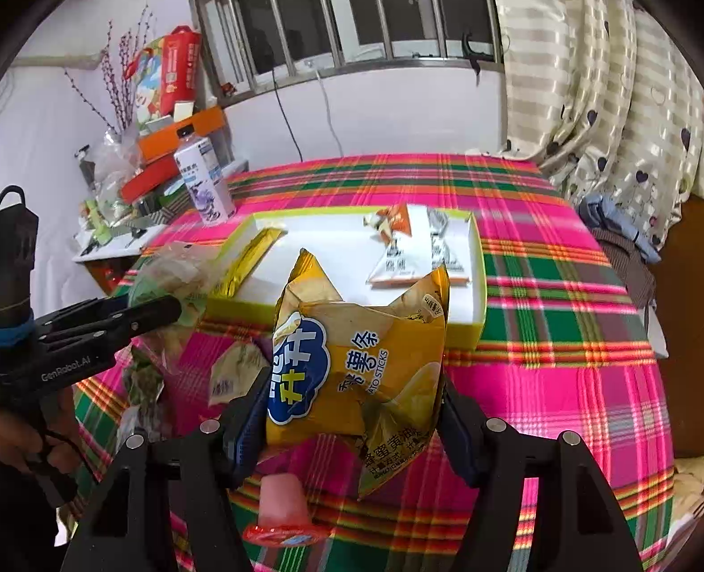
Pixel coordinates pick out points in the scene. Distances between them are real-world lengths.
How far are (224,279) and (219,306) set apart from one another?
4.0 centimetres

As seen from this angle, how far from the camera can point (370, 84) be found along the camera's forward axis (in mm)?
587

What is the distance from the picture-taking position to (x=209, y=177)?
14.71 inches

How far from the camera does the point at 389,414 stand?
0.089 meters

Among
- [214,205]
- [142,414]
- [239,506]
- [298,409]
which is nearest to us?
[298,409]

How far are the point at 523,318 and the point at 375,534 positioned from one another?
0.200 metres

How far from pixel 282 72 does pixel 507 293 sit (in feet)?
2.685

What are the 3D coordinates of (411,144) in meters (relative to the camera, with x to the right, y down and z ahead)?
(0.166, -0.395, 0.683)

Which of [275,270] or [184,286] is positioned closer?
[184,286]

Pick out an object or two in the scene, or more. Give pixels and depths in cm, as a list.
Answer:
- bottle [203, 183]: 37.2 cm
- yellow-rimmed tray [481, 303]: 19.0 cm

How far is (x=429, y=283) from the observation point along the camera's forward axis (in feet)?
0.352

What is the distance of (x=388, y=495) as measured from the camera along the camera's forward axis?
0.426 feet

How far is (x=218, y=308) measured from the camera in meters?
0.249

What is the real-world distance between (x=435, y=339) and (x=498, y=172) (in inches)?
18.52

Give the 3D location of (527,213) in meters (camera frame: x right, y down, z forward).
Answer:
(0.243, -0.103, 0.317)

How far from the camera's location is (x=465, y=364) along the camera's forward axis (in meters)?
0.185

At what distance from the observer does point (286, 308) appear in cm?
9.3

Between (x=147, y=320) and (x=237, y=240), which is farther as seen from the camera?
(x=237, y=240)
